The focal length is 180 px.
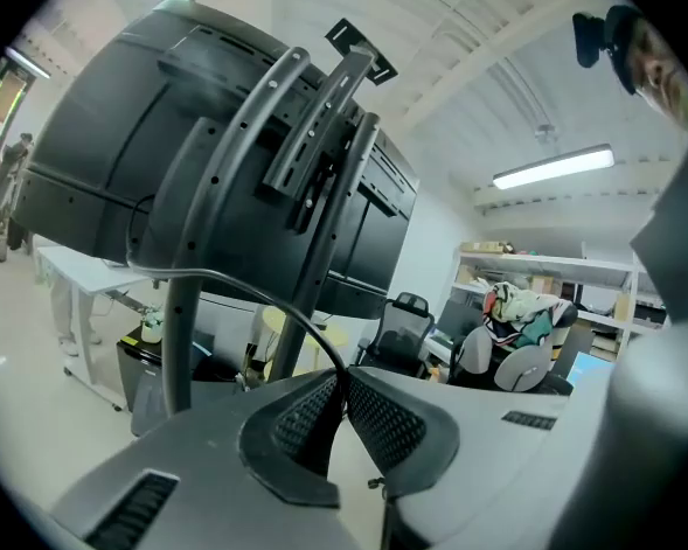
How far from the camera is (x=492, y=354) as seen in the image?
1.403ft

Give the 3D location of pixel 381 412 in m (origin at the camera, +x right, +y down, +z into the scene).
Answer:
(0.017, 0.065, 0.069)

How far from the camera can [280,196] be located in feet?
1.142

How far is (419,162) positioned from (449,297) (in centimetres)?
183.6

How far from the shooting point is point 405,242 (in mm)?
1925

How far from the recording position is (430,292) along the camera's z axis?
2230 millimetres

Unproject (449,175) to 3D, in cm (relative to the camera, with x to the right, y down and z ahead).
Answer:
(153.8, -146.4, 215.9)

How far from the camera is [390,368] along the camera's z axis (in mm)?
1570

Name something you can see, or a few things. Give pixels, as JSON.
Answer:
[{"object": "thin black cable", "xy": [266, 299]}]

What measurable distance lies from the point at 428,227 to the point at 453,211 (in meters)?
0.677

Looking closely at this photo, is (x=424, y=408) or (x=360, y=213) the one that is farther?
(x=360, y=213)

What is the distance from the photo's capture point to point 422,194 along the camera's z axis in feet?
6.384

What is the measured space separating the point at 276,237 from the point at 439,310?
8.228 ft

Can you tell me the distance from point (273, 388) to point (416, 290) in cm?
222.5

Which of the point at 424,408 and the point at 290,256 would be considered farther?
the point at 290,256

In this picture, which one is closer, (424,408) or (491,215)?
(424,408)

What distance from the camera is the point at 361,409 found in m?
0.084

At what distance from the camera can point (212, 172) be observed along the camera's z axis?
188 mm
